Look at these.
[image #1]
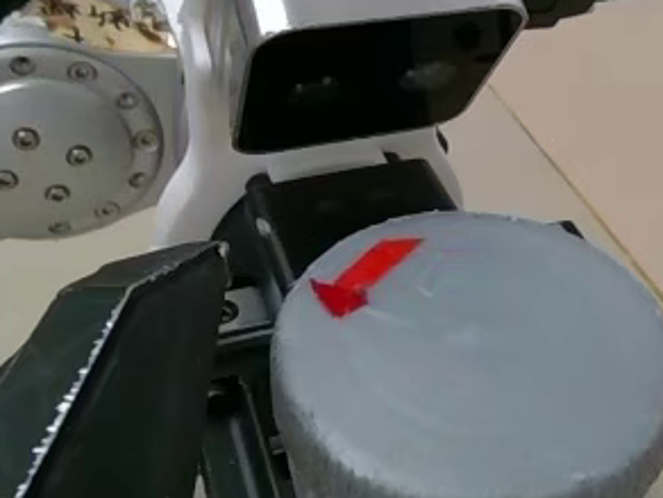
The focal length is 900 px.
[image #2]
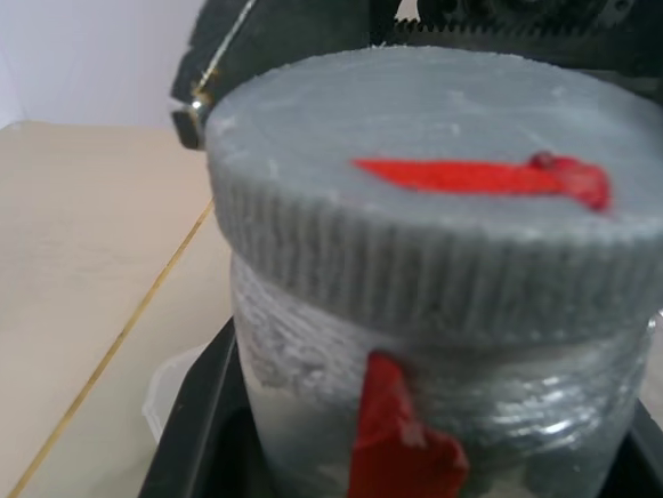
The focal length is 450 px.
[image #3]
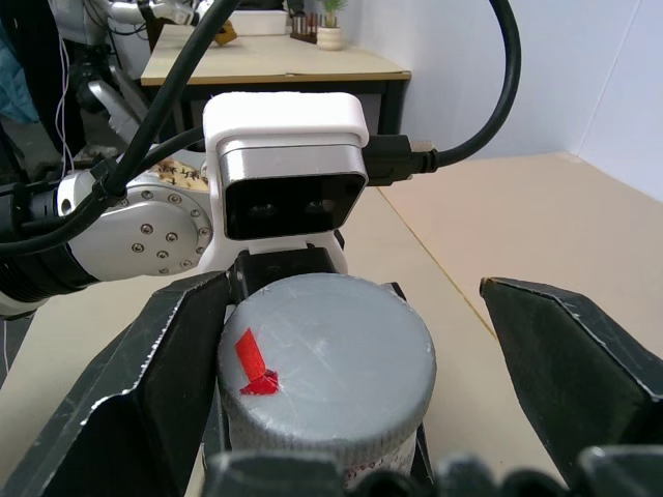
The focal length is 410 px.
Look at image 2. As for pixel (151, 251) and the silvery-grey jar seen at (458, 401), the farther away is pixel (151, 251).
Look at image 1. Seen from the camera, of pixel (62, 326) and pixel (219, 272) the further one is pixel (219, 272).
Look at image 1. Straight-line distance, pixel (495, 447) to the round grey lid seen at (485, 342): 1.4cm.
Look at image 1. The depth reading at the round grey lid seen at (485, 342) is 9.6cm.
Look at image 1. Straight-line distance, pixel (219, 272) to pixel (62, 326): 2.5cm.
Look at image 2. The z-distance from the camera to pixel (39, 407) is 24.4cm.
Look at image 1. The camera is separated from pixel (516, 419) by 8.9cm.
